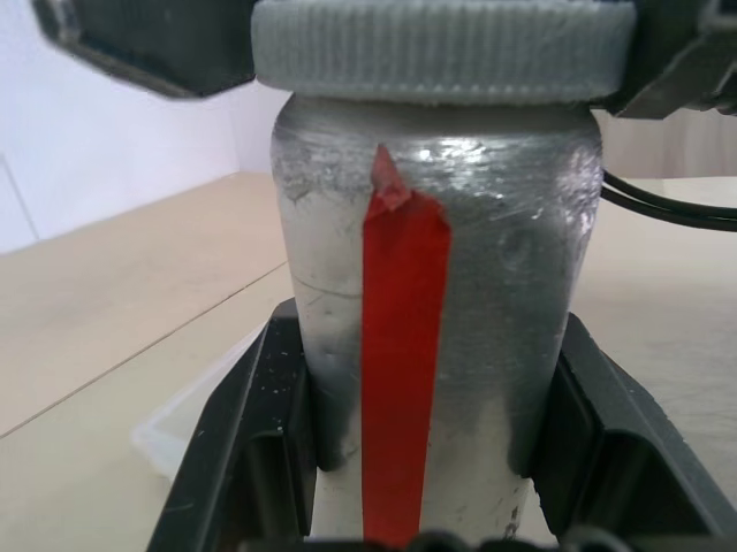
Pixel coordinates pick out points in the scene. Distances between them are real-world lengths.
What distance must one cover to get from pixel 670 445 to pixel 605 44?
0.165ft

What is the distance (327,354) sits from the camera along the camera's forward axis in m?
0.064

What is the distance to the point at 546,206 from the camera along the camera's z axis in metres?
0.056

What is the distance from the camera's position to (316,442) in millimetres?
75

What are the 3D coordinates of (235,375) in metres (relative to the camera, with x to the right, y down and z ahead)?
(-0.020, 0.015, 0.067)

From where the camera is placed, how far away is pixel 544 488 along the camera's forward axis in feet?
0.238

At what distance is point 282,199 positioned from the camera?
0.204 feet

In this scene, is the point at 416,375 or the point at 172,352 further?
the point at 172,352

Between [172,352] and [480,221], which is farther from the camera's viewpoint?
[172,352]

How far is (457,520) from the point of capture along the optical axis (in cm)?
7.5

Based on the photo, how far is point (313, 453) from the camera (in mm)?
74

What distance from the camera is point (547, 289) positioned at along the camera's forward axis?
2.30 inches

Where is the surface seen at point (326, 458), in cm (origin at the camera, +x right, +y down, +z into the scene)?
(-0.7, 3.0, 7.4)

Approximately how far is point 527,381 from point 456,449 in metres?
0.015

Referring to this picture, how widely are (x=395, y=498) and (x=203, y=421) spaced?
0.107 feet

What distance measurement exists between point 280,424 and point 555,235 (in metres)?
0.043

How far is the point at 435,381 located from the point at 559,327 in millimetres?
19

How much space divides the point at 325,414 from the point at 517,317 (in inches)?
1.28

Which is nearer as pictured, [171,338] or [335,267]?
[335,267]

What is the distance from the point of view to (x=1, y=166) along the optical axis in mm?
527

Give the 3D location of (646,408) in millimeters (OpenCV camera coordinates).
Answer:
(38, 18, 61)
